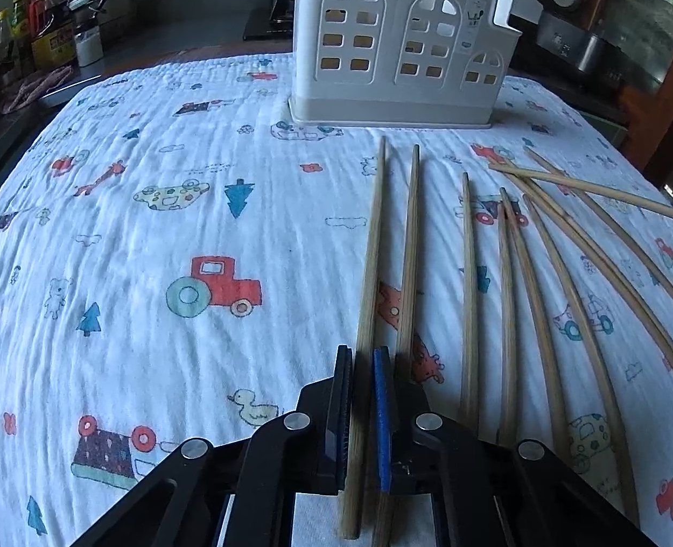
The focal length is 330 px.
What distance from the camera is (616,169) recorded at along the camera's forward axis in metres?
0.29

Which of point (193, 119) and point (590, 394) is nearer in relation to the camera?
point (590, 394)

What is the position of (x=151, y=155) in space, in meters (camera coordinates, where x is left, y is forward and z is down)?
(0.141, 0.211, -0.087)

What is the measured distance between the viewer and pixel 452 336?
140 mm

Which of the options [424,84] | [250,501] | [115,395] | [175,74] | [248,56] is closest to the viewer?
[250,501]

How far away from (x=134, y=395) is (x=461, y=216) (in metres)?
0.20

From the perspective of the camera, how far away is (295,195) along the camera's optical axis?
0.618 feet

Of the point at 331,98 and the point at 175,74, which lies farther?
the point at 175,74

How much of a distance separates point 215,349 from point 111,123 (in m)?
0.28

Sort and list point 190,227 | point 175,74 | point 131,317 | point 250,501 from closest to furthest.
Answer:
point 250,501 < point 131,317 < point 190,227 < point 175,74

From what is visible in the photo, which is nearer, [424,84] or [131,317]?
[131,317]

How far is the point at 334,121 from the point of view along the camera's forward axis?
0.25 m

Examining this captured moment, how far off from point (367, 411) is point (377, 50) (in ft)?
0.76

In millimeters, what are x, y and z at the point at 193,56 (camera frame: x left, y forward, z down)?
(218, 380, -316)

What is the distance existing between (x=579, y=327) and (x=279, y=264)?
0.16 metres

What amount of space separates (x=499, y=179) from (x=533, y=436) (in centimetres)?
18.2

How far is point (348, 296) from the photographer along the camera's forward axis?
149 mm

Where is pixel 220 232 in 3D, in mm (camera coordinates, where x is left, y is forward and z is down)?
(61, 167, -21)

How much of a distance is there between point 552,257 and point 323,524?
0.607 ft

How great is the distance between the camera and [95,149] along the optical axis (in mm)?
220

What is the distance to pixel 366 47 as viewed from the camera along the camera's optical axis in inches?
7.90

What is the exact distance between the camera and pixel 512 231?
0.18 metres

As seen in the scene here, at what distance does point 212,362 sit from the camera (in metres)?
0.12
